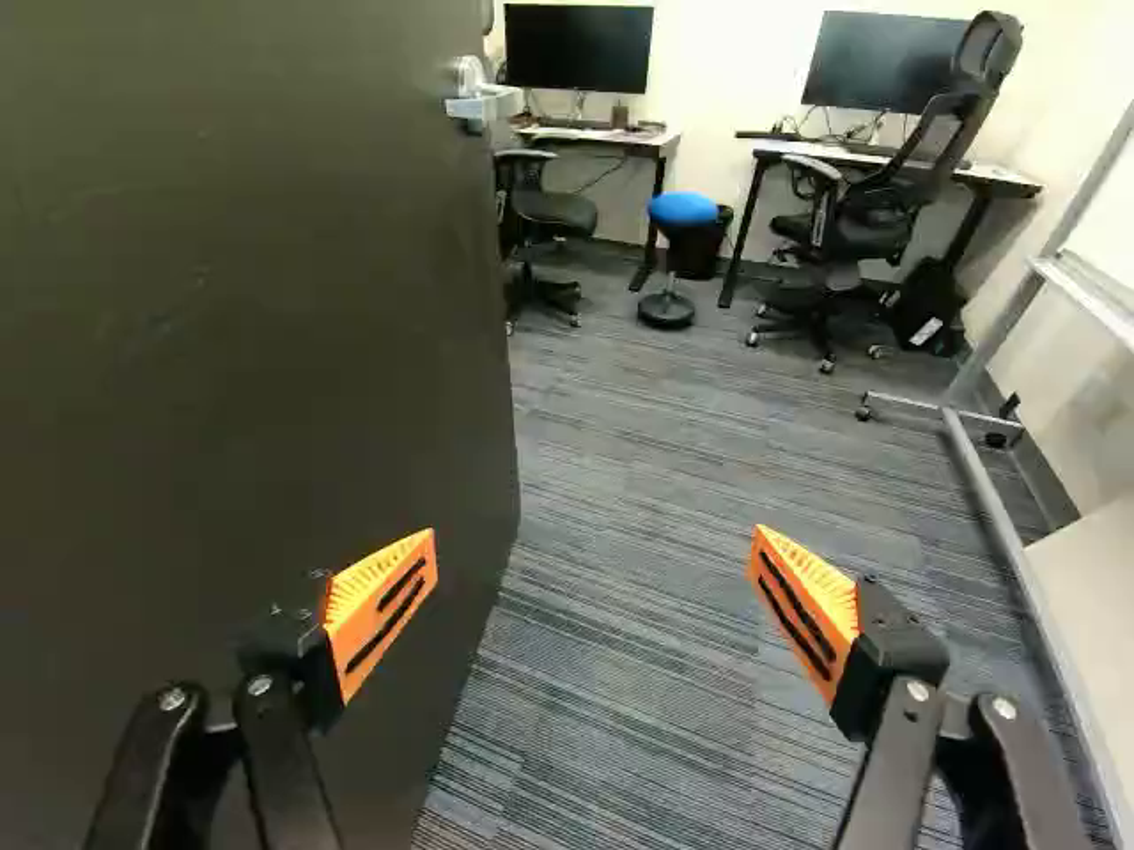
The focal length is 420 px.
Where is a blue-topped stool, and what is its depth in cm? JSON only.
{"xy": [683, 209], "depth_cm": 187.5}
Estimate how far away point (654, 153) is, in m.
2.129
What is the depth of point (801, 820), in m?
0.791
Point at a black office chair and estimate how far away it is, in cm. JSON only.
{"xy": [553, 213], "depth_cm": 187.7}
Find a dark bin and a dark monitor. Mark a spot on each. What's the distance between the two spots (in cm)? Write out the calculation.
Dark bin: pixel (706, 248), depth ~ 264.7 cm
Dark monitor: pixel (576, 48), depth ~ 225.0 cm
Difference across the image ~ 120.5 cm
Depth difference = 264.7 - 225.0 = 39.7 cm
Total distance = sqrt(difference across the image**2 + depth difference**2) = sqrt(120.5**2 + 39.7**2) = 126.9 cm
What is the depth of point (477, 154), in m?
0.633
